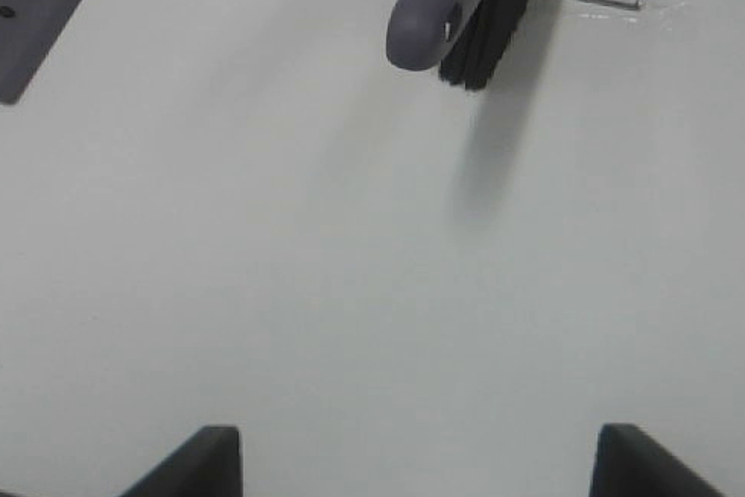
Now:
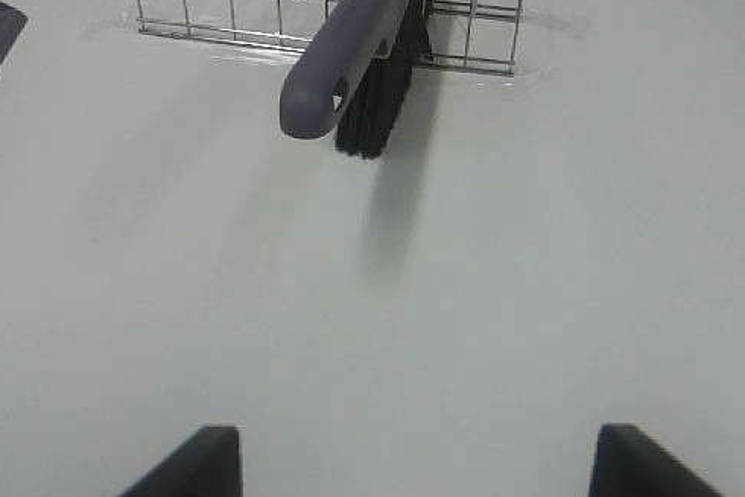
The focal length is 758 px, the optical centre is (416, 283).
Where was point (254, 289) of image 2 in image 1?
[340, 218]
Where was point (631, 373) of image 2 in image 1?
[727, 354]
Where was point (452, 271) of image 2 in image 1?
[546, 221]
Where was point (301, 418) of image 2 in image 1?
[375, 358]
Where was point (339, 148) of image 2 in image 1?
[442, 76]
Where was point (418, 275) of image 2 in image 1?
[510, 222]
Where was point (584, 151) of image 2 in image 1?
[708, 103]
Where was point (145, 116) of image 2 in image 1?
[248, 22]
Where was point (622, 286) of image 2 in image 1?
[730, 258]
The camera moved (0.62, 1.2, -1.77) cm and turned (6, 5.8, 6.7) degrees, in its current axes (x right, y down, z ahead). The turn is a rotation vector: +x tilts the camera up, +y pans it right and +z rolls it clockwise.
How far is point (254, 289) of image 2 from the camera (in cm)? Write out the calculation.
Match in image 1: (340, 218)
Lens distortion: small
With the camera's turn undone = (340, 218) rotated by (-6, -5.8, -6.7) degrees = (259, 311)
Parallax in y = 311 − 289 = 22 px
Pixels from centre = 311 − 283 = 28 px
Depth = (focal length × move down − pixels from centre × move ahead) ÷ parallax = (758 × 1.2 − 28 × (-1.77)) ÷ 22 = (909.6 − (-49.56)) ÷ 22 = 959.16 ÷ 22 = 43.6 cm
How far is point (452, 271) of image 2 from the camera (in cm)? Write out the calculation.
Match in image 1: (546, 221)
Lens distortion: small
With the camera's turn undone = (546, 221) rotated by (-6, -5.8, -6.7) degrees = (464, 291)
Parallax in y = 291 − 271 = 20 px
Pixels from centre = 291 − 283 = 8 px
Depth = (focal length × move down − pixels from centre × move ahead) ÷ parallax = (758 × 1.2 − 8 × (-1.77)) ÷ 20 = (909.6 − (-14.16)) ÷ 20 = 923.76 ÷ 20 = 46.2 cm
